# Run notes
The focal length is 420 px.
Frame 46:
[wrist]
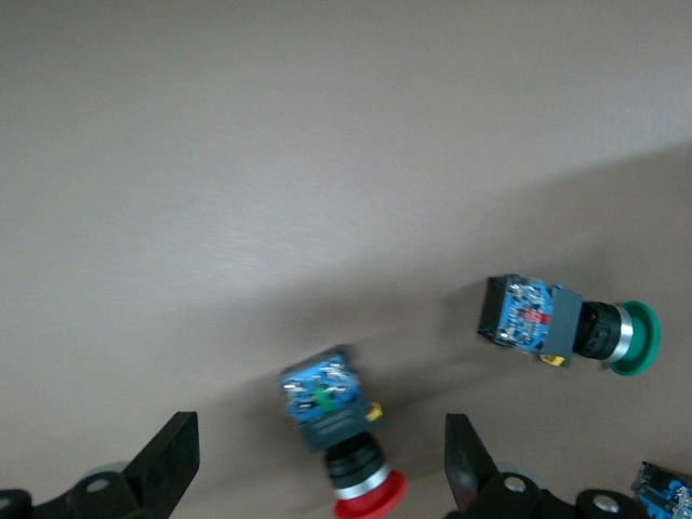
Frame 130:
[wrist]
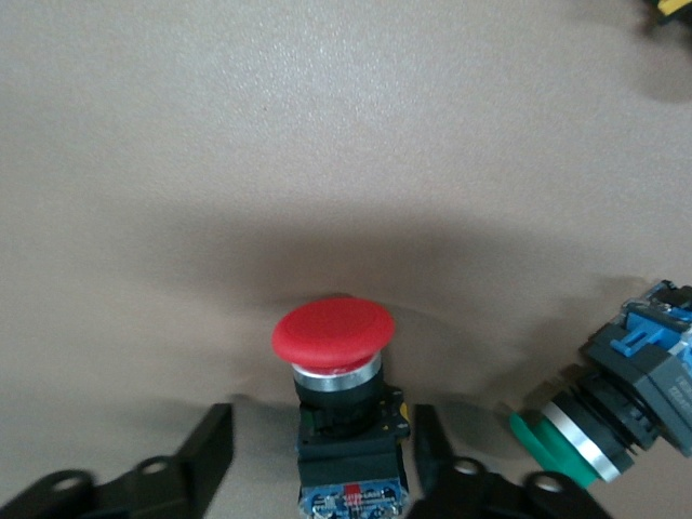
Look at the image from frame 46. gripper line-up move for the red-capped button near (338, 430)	right: 0 centimeters, down: 2 centimeters
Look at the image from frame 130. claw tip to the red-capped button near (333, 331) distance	5 centimeters
